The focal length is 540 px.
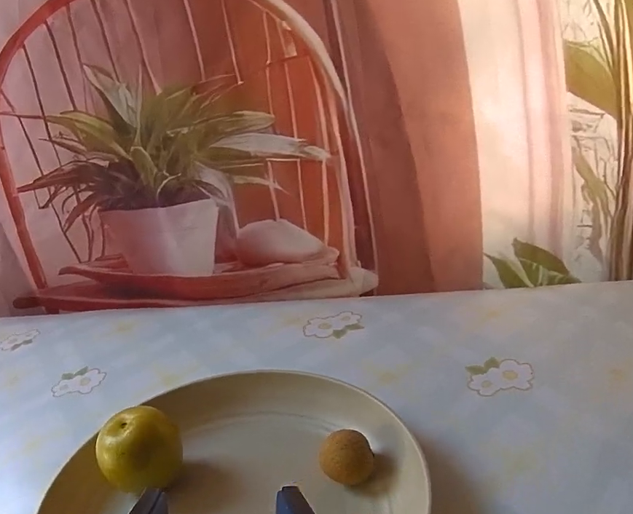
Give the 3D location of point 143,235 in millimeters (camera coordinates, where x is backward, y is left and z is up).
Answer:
(-588, 190, 27)

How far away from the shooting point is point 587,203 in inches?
19.82

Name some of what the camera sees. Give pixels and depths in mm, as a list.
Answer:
- small brown round fruit (345, 457): 257 mm
- counter (573, 446): 271 mm
- yellow-green apple (140, 459): 260 mm

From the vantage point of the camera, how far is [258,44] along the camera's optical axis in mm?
478

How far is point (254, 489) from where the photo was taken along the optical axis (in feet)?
0.888

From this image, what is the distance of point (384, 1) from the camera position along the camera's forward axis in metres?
0.448

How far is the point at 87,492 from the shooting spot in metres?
0.263

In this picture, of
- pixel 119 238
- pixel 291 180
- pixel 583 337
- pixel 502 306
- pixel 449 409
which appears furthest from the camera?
pixel 119 238

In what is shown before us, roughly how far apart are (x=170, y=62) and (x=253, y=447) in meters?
0.375

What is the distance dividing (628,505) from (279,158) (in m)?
0.418

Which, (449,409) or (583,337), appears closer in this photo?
(449,409)

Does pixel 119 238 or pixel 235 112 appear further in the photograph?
pixel 119 238

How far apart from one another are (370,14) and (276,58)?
0.316ft

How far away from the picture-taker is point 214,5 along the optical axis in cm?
46.4

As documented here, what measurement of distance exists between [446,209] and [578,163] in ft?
0.474

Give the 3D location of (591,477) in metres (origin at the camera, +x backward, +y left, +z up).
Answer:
(-0.249, -0.153, -0.107)

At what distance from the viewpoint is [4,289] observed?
0.657m

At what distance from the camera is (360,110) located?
498mm
